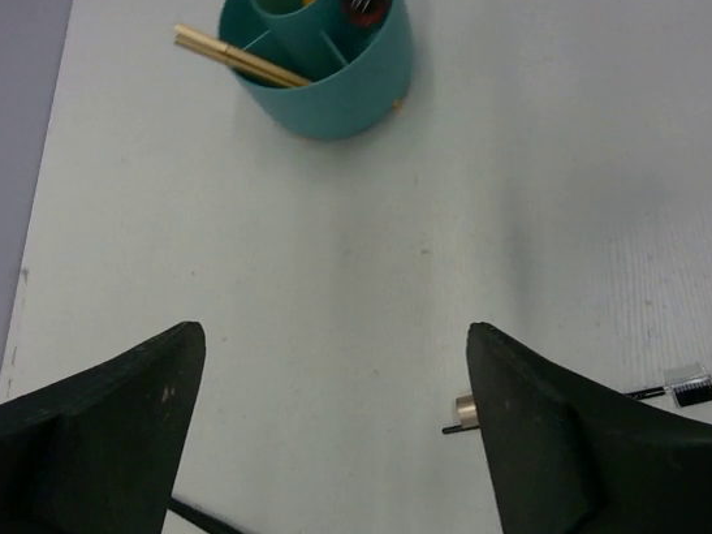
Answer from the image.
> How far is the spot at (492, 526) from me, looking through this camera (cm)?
33.1 centimetres
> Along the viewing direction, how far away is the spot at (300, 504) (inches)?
14.7 inches
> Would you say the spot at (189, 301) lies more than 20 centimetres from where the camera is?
yes
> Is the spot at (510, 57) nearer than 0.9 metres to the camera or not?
yes
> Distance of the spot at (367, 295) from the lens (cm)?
40.5 centimetres
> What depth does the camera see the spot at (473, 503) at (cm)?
33.9 centimetres
